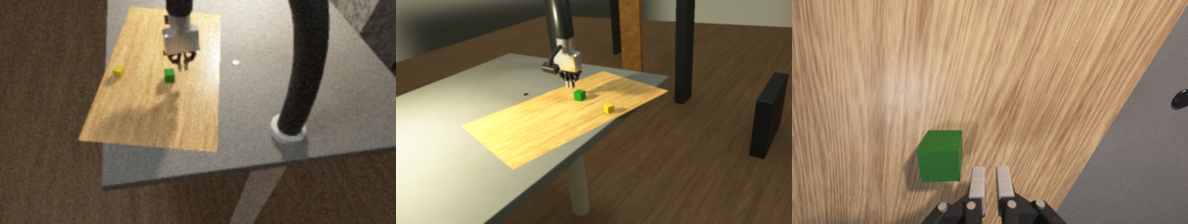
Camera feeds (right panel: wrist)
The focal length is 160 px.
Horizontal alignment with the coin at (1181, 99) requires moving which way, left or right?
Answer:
right
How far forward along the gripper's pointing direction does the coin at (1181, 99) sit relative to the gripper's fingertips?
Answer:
4.3 cm
